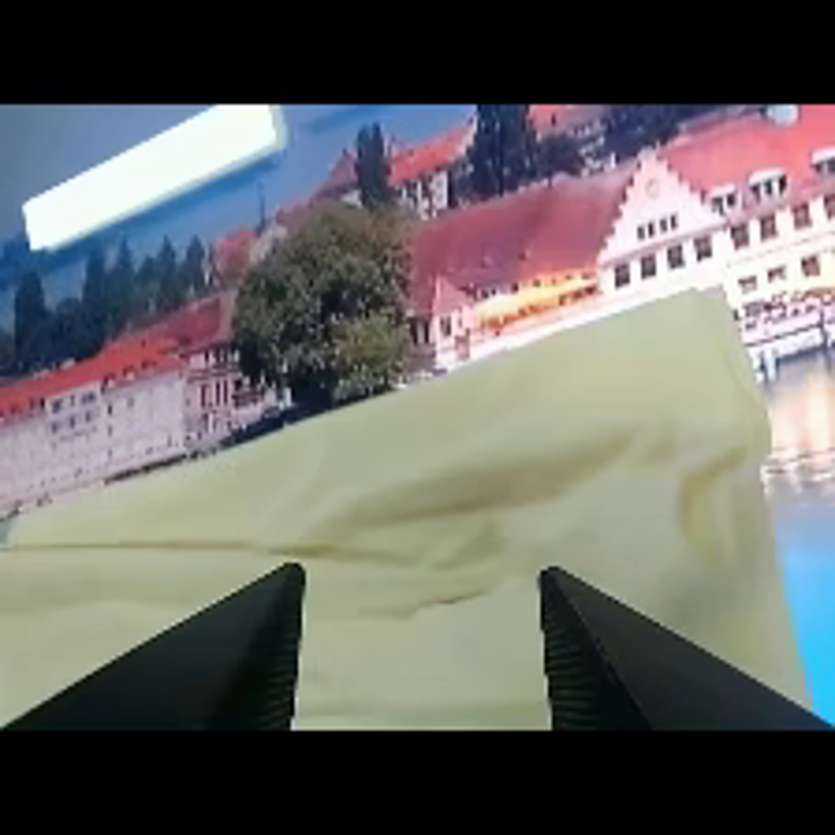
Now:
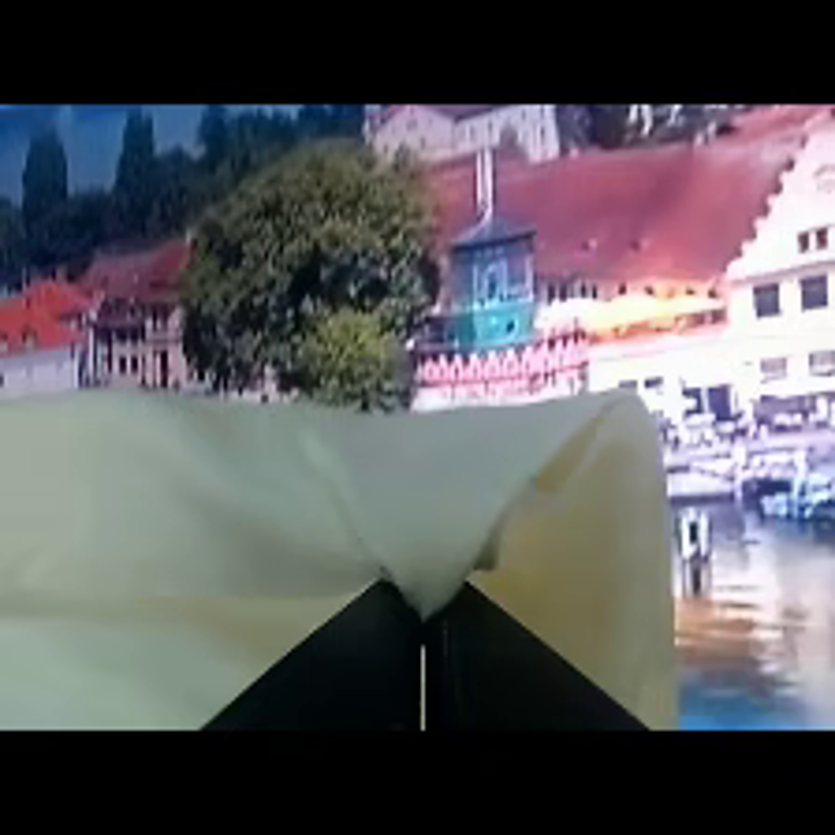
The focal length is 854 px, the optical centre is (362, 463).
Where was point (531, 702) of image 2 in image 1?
on the gripper
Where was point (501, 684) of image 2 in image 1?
on the gripper
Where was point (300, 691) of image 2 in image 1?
on the gripper
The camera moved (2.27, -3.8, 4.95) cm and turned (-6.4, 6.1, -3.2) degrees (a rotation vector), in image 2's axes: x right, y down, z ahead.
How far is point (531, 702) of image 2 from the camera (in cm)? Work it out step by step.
Same point in image 1: it moves with the camera, so can't triangulate
Estimated depth ~ 10.7 cm
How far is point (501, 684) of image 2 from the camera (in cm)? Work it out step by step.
Same point in image 1: it moves with the camera, so can't triangulate
Estimated depth ~ 11.3 cm
